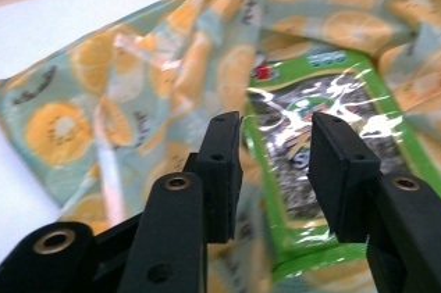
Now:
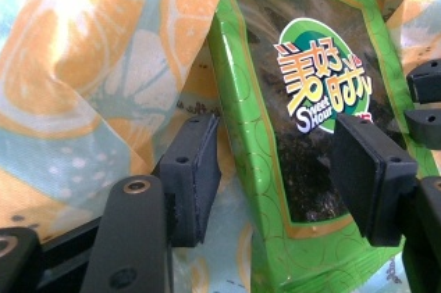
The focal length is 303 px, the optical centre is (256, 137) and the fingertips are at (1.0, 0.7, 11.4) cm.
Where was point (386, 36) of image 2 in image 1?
[380, 84]
